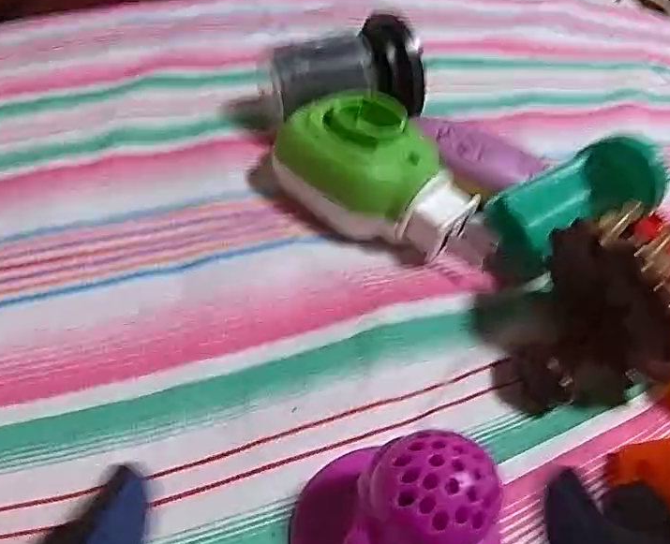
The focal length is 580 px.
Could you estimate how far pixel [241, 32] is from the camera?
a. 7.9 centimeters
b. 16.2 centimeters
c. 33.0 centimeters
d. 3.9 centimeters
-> c
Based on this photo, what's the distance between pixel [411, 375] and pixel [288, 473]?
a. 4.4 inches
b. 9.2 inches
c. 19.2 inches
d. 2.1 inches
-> d
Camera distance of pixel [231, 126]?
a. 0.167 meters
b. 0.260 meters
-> b
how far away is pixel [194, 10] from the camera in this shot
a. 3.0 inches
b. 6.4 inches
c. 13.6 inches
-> c
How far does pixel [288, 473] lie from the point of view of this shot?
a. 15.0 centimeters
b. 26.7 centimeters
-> a
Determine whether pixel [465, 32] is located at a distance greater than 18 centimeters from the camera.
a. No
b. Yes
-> b
